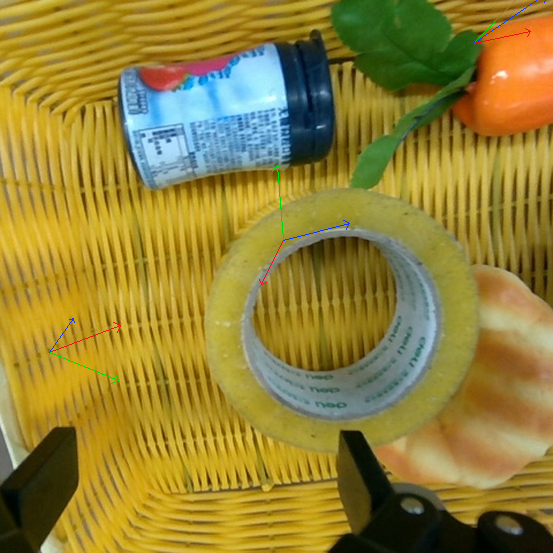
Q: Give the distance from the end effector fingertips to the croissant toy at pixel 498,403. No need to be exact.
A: 14 cm
